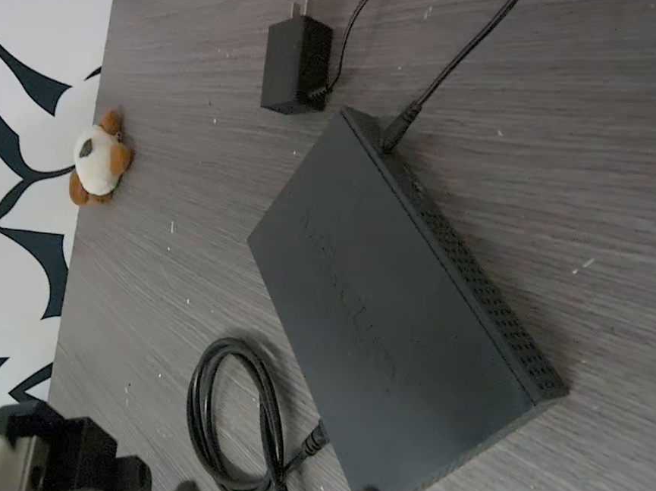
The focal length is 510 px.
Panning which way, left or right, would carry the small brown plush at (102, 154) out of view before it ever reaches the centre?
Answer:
right
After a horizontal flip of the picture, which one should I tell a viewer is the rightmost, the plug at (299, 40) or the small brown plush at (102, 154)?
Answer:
the small brown plush
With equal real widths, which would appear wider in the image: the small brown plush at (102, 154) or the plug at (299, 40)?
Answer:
the plug
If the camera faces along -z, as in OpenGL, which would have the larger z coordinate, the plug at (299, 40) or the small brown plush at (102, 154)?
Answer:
the plug
